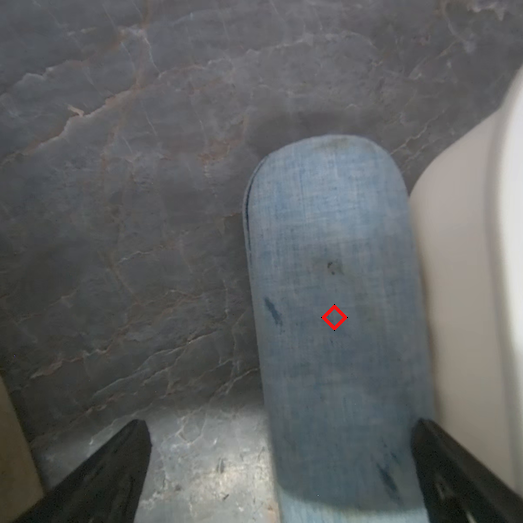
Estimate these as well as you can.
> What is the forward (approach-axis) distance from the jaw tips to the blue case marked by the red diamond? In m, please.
0.016 m
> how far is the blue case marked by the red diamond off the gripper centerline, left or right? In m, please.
0.017 m right
